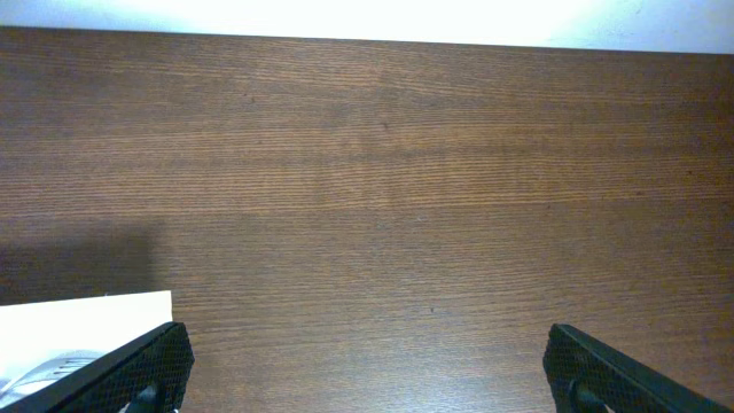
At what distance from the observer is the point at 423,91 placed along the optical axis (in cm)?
33.2

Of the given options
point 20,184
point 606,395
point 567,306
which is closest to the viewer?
point 606,395

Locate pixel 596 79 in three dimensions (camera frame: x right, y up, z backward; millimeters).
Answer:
(229, 123, -361)

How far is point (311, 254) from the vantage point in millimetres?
297

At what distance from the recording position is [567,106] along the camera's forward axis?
0.352 m

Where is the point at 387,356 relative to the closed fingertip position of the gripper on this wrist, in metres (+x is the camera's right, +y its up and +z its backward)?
(0.019, -0.085, -0.200)

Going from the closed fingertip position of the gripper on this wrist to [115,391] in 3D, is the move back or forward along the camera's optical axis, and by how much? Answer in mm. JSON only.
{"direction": "back", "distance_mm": 27}

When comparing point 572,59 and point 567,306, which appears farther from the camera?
point 572,59

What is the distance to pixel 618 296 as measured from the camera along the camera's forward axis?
0.332 m

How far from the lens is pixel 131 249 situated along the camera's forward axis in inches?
10.94

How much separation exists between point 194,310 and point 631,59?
18.35 inches

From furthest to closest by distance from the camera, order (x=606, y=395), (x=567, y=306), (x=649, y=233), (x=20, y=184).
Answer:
1. (x=649, y=233)
2. (x=567, y=306)
3. (x=20, y=184)
4. (x=606, y=395)

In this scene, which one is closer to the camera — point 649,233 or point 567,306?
point 567,306

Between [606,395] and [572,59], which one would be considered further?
[572,59]

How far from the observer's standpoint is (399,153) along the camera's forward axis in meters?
0.321

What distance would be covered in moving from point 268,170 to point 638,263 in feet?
1.122

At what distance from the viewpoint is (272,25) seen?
0.998 feet

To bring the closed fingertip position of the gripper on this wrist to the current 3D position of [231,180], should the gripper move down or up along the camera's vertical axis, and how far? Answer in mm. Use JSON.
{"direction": "up", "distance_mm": 54}

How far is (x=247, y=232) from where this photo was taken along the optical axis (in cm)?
29.3

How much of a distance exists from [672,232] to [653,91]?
0.465 feet

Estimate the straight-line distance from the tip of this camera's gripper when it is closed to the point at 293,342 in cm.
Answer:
21.1

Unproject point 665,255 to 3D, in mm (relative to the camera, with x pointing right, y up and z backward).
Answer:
(283, -47, -345)

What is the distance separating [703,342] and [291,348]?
370 millimetres

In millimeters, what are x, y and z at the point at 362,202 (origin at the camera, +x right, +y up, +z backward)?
(-1, 2, -310)

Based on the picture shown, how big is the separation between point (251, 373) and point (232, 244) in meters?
0.098

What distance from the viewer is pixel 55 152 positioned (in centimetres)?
28.0

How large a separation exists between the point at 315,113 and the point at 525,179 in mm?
196
